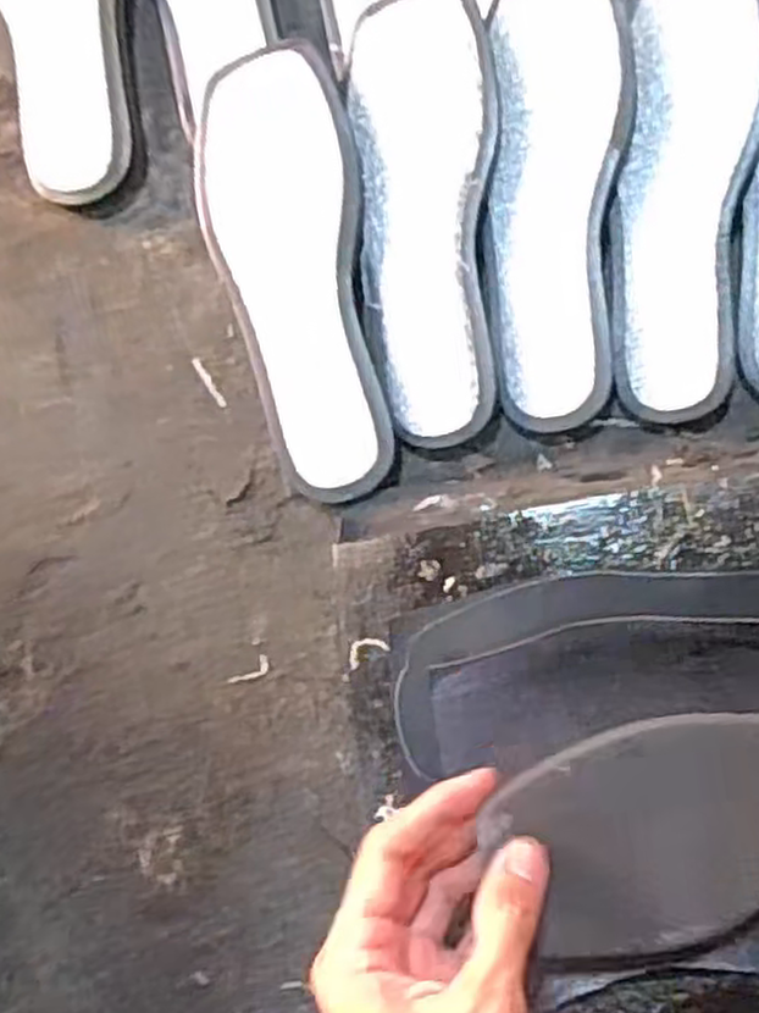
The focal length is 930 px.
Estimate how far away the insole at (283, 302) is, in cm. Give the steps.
Edge pixels: (260, 50), (323, 505)
Actual size ~ 24.2 cm
Size in the image = sqrt((323 - 260)**2 + (505 - 50)**2) = 459 px
Depth = focal length * actual size / size in the image = 930 * 24.2 / 459 = 49.0 cm
